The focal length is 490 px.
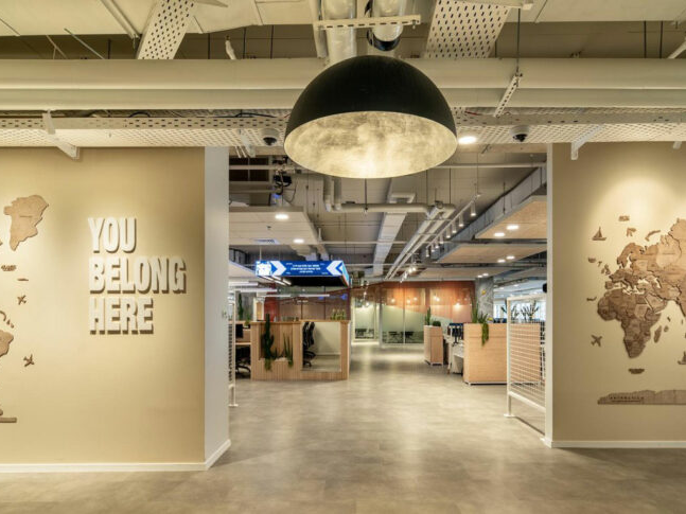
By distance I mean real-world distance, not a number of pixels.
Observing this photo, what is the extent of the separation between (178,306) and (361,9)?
3307mm

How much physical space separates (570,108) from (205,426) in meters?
4.46

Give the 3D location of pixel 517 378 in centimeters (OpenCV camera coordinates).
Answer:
(291, 203, 814)

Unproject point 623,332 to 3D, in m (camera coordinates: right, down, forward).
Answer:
(2.99, 0.80, 5.20)

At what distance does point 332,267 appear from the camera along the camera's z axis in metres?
11.8

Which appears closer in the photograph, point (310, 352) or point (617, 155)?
point (617, 155)

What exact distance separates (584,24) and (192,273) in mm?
4057

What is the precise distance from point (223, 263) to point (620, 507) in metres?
4.25

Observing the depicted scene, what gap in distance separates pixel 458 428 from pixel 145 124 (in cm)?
491

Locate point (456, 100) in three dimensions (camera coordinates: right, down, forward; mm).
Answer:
(834, -1152, 3599)

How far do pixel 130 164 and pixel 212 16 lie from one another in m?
2.18

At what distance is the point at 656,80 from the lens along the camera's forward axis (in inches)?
132

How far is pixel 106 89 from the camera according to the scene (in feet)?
12.0

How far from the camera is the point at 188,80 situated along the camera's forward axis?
3366 millimetres

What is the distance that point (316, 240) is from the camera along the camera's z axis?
36.0 feet

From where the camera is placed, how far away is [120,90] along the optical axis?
367 centimetres

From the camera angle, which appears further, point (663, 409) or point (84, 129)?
point (663, 409)

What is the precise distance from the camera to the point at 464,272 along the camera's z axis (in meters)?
18.3

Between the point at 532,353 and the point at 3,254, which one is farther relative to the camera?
the point at 532,353

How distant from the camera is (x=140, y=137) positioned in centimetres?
442

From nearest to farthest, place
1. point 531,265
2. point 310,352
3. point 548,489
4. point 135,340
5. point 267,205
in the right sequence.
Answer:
point 548,489, point 135,340, point 267,205, point 310,352, point 531,265

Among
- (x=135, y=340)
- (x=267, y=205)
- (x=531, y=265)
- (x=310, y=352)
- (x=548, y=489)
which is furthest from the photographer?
(x=531, y=265)

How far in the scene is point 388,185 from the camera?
29.3 ft
